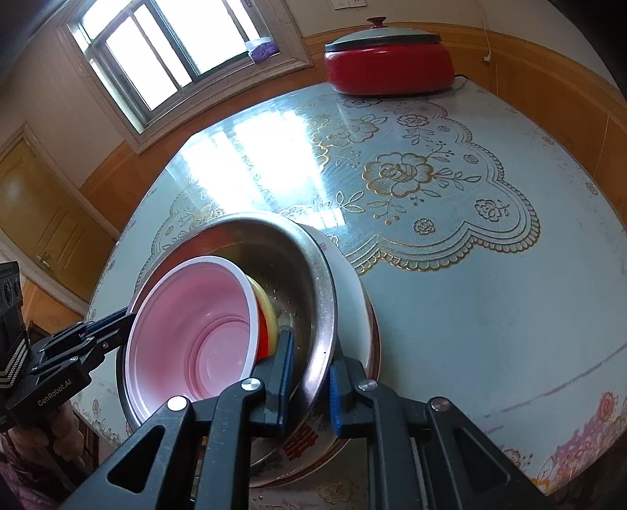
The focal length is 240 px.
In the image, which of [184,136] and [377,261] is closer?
[377,261]

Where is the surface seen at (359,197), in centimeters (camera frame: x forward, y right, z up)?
(25.0, 5.6, 8.3)

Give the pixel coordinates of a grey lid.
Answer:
(385, 35)

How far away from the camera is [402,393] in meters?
0.14

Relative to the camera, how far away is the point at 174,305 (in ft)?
0.51

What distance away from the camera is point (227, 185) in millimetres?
373

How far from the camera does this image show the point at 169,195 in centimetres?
46.8

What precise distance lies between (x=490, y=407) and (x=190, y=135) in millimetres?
1807

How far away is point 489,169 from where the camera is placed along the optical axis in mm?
210

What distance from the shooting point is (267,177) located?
34.1cm

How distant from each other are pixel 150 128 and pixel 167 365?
72.59 inches

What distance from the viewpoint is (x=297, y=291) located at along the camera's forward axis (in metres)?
0.14

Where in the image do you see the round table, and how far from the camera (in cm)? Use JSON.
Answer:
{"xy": [490, 314], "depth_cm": 14.1}

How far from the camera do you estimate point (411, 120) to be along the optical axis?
0.32m

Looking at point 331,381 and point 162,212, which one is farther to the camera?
point 162,212

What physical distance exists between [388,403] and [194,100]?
66.61 inches

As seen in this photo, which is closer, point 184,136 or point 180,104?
point 180,104

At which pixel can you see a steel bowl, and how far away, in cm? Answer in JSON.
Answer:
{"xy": [281, 252], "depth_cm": 14.4}

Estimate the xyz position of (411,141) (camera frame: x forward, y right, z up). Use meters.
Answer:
(0.283, 0.146, 0.189)

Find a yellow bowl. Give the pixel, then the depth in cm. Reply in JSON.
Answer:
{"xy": [269, 314], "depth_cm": 11.8}
